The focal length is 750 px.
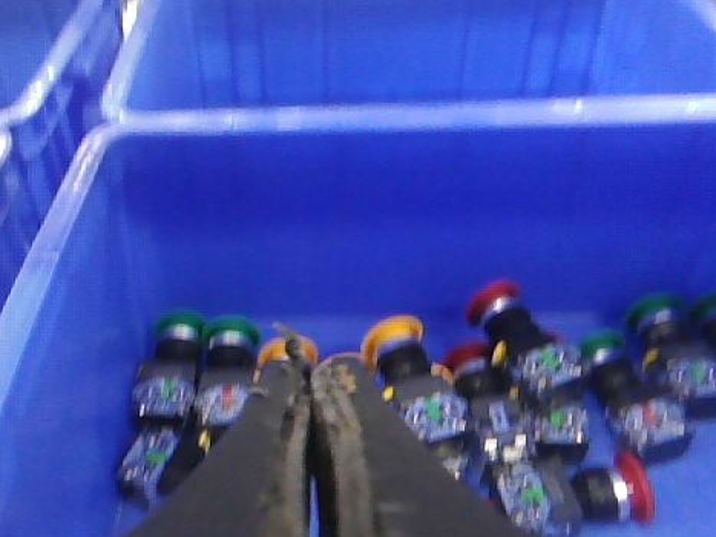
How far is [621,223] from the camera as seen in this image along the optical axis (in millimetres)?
483

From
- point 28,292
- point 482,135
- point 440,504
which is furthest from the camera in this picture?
point 482,135

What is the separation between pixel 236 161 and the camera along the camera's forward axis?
0.433 m

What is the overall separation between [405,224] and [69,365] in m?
0.220

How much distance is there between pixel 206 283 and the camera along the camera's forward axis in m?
0.494

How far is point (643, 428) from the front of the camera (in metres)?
0.439

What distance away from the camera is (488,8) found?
0.712 m

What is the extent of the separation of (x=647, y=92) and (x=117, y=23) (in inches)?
17.47

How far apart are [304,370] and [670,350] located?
39.4 cm

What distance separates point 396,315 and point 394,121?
0.495 feet

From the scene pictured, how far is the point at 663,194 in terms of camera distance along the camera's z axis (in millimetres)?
469

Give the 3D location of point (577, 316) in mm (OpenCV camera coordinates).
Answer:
(151, 33, 535)

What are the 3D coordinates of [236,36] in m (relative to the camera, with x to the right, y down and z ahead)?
(-0.116, -0.224, 0.710)

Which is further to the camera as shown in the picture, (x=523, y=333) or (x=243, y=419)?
(x=523, y=333)

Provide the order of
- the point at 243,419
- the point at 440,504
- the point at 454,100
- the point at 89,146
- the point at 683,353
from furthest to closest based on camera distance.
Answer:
the point at 454,100 > the point at 683,353 > the point at 89,146 > the point at 243,419 > the point at 440,504

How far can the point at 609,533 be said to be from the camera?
1.375 ft

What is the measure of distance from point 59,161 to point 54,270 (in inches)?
7.15

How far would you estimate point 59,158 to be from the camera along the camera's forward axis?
0.486 metres

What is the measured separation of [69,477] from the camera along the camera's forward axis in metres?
0.341

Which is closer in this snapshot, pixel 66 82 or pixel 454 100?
pixel 66 82

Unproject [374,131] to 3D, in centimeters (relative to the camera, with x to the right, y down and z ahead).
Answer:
(1.0, -7.8, 42.7)

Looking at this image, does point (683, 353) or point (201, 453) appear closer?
point (201, 453)

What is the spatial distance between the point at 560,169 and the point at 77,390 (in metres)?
0.295
